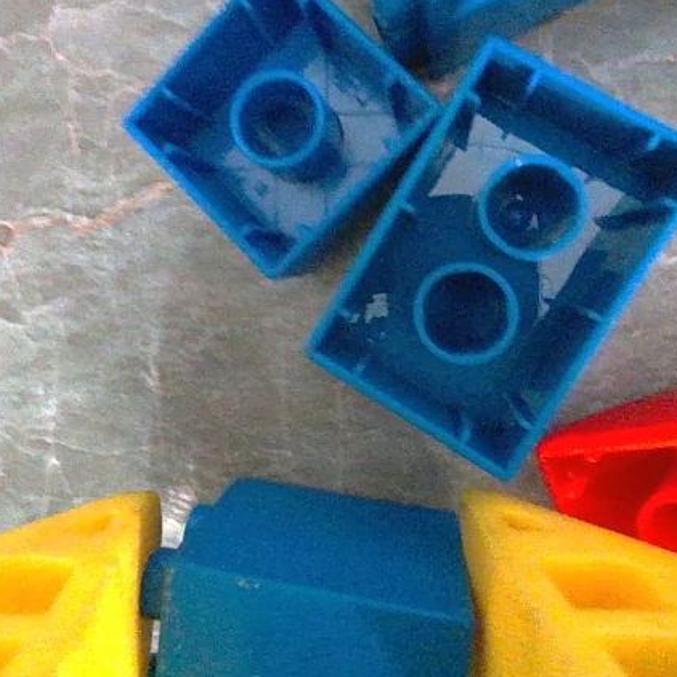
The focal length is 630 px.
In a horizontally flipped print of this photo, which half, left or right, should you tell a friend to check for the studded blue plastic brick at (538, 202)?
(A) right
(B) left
B
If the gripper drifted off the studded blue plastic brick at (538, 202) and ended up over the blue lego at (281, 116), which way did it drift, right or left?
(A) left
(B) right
A
